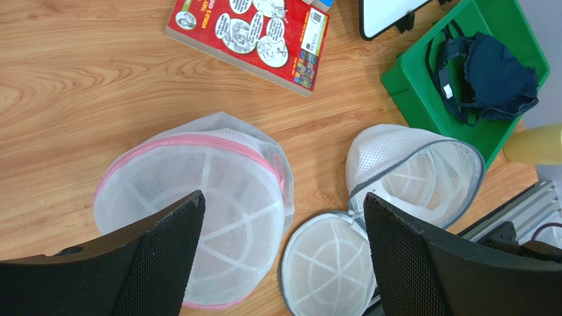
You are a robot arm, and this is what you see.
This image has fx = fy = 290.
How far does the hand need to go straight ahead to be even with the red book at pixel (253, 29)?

28.4 centimeters

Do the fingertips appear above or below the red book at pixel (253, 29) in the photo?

below

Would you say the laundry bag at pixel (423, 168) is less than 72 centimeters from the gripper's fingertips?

yep

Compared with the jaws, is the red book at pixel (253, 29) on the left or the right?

left

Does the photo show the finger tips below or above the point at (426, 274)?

above

